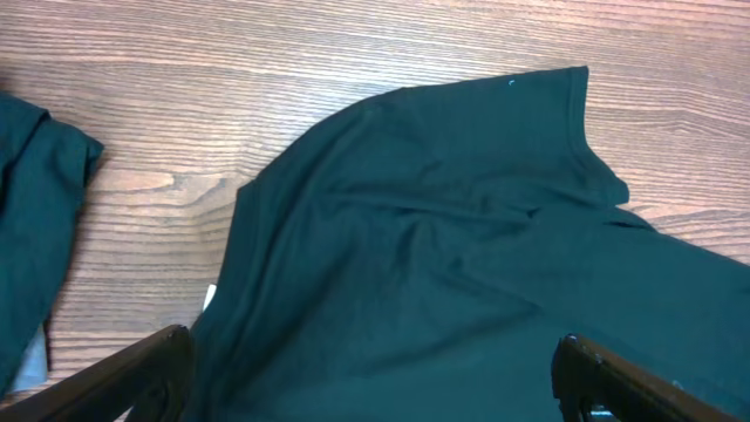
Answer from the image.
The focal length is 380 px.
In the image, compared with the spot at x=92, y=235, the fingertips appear lower.
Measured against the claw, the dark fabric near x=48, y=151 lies left.
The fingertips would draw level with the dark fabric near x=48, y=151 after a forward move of 15.4 centimeters.
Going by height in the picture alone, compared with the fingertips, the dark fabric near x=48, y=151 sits higher.
